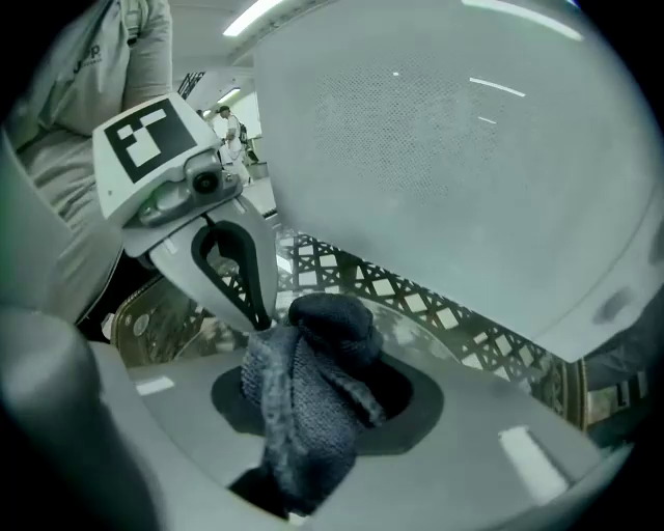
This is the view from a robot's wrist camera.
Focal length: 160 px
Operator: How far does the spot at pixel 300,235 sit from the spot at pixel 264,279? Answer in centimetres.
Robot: 15.7
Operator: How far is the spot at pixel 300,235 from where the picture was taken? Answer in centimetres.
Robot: 26.0
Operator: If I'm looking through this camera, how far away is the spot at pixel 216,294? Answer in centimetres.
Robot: 9.2
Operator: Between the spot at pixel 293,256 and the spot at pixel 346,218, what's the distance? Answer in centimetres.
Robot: 10.2
